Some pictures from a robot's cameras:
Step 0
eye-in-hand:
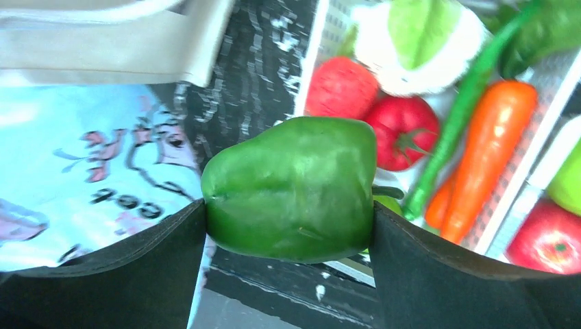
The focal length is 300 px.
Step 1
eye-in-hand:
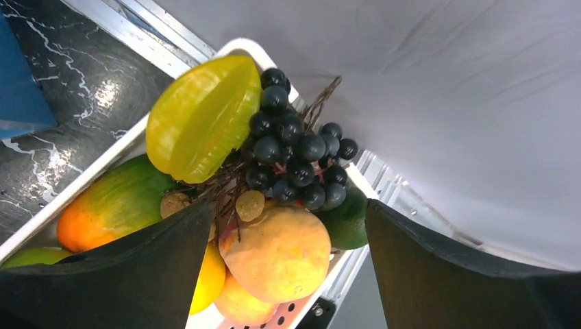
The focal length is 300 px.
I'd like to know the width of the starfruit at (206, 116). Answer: Just about 5.7 cm.
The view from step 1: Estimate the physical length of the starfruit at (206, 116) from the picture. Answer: 9.7 cm or so.
